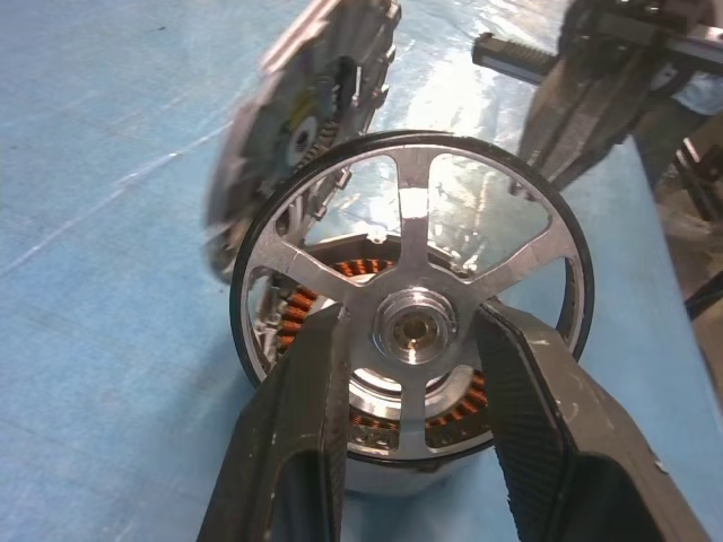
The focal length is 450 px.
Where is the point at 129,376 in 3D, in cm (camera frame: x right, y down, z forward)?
(-8.3, 3.6, 15.7)

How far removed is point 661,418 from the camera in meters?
0.201

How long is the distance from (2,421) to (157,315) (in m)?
0.058

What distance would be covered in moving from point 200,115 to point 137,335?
0.565ft

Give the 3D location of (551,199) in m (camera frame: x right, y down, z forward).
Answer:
(0.040, -0.016, 0.094)

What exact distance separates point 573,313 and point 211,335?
13.1 cm

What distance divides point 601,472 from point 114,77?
348 mm

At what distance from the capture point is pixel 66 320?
0.166 m

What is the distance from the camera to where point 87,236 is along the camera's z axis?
196 millimetres

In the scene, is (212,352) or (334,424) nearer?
(334,424)

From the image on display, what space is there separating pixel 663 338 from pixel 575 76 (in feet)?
0.522

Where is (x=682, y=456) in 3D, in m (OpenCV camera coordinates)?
(0.139, 0.079, 0.189)

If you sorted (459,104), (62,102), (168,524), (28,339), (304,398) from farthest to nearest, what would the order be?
(459,104), (62,102), (28,339), (168,524), (304,398)

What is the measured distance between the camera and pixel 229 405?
159 mm

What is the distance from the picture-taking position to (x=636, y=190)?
1.118 feet

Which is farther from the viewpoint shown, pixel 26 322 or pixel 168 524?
pixel 26 322

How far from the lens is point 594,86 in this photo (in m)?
0.149

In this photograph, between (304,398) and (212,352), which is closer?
(304,398)

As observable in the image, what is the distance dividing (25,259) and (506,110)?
36.7 centimetres

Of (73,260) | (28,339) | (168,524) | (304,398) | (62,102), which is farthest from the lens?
(62,102)

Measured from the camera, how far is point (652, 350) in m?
0.228

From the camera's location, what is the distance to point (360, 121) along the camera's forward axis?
0.160 m

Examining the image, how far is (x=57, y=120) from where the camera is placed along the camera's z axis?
0.818ft
